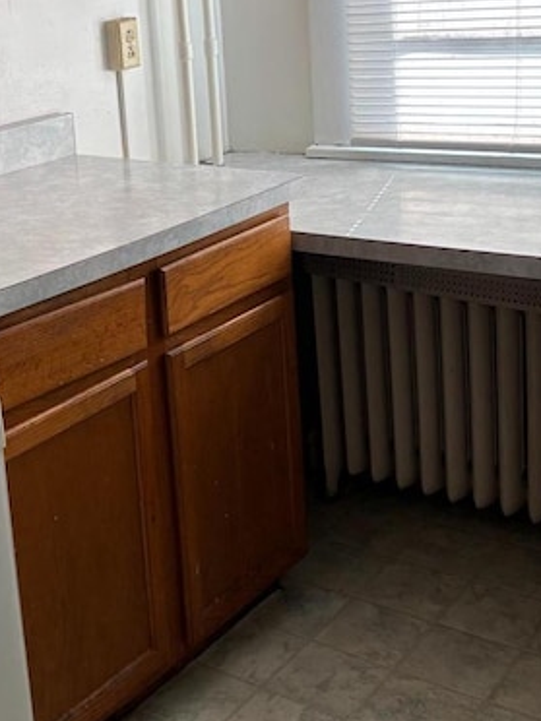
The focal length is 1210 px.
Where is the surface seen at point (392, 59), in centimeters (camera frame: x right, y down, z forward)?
(30, -74, 297)

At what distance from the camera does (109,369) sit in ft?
6.63

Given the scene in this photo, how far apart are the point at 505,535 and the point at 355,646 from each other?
1.83 ft

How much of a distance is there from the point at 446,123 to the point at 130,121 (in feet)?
2.51

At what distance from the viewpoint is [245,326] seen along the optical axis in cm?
233

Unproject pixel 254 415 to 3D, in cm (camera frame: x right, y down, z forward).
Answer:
(-3, 10, 241)

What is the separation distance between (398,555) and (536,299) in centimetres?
69

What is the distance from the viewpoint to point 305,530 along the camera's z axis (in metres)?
2.68

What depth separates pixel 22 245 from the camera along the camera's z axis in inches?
77.5

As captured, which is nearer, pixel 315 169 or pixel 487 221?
pixel 487 221

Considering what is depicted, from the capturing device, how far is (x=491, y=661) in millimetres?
2461

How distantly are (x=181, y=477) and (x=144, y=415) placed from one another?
0.17 metres

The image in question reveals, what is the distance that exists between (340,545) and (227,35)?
133cm

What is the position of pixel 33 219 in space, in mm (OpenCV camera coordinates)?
(-423, -250, 2136)

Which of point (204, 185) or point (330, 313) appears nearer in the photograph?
point (204, 185)

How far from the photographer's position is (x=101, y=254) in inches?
75.3

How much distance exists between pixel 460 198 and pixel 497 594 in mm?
828

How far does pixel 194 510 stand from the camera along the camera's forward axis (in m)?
2.27

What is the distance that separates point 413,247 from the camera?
91.8 inches

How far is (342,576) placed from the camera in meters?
2.76

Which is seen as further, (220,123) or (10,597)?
(220,123)

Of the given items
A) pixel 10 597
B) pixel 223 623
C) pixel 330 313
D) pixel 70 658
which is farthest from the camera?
pixel 330 313

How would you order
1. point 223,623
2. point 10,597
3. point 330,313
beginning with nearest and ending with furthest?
point 10,597 < point 223,623 < point 330,313
